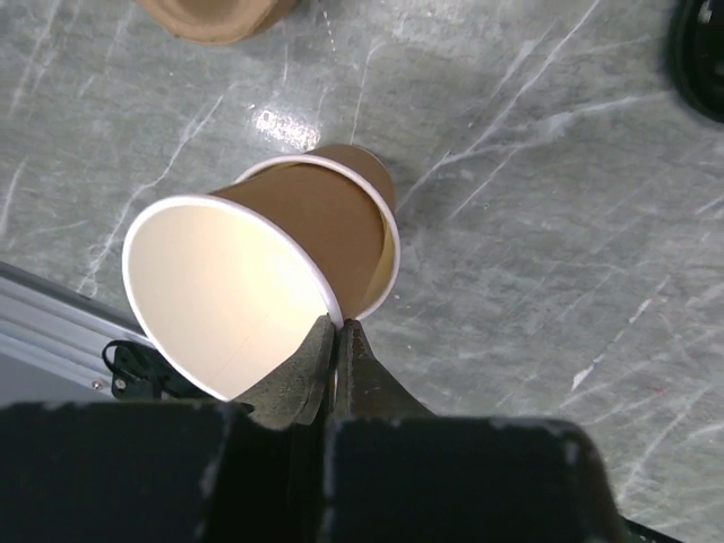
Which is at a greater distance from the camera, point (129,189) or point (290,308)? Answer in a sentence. Ranking point (129,189) and point (290,308) by depth, the farther comes out as point (129,189).
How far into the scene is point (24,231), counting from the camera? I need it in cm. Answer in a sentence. Point (24,231) has a depth from the camera of 35.2cm.
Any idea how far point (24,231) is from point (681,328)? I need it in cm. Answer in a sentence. Measured point to point, point (24,231) and point (681,328) are 49.4cm apart.
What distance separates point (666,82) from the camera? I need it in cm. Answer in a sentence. The estimated depth of point (666,82) from the camera is 23.0cm.
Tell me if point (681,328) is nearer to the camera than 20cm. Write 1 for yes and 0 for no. 0
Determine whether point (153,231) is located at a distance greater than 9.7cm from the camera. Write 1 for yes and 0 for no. 1
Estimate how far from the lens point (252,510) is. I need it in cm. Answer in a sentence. Relative to the camera, point (252,510) sits at a depth of 4.5cm.
